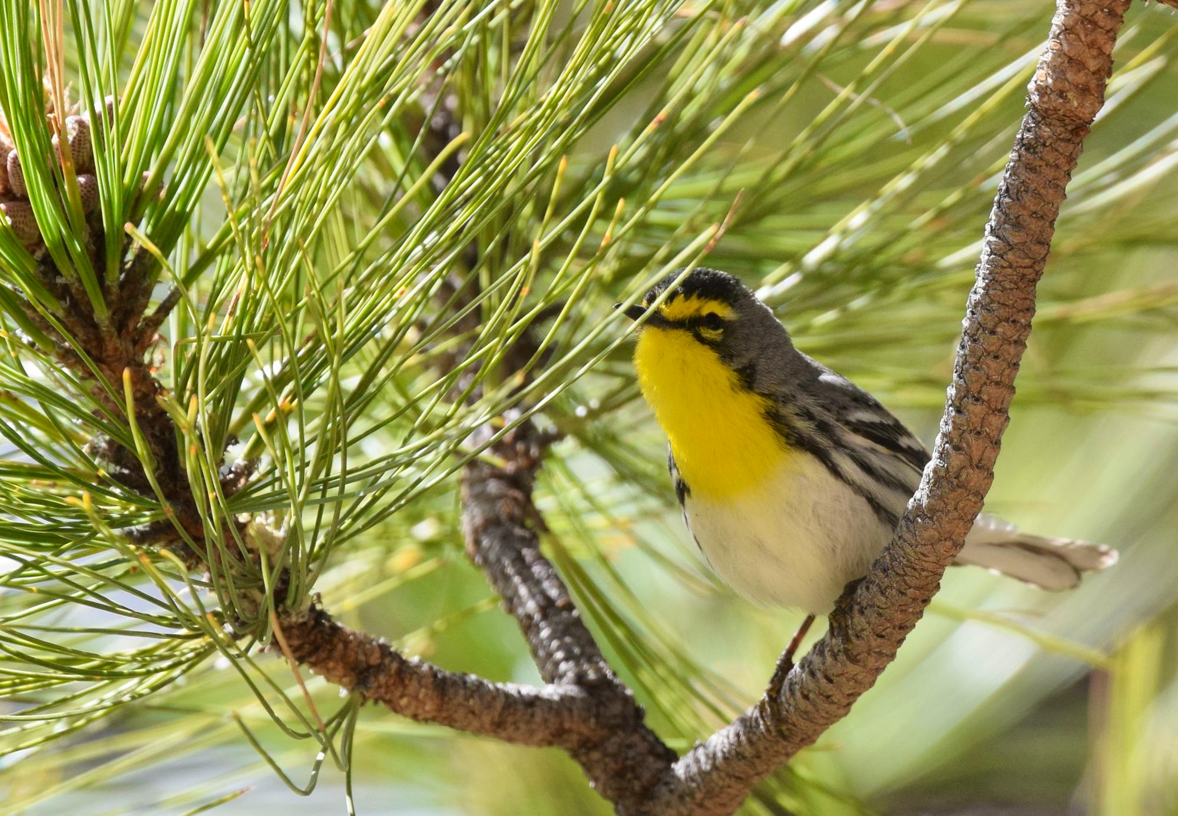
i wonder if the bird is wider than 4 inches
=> No
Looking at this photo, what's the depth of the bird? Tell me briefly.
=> Around 13.6 inches.
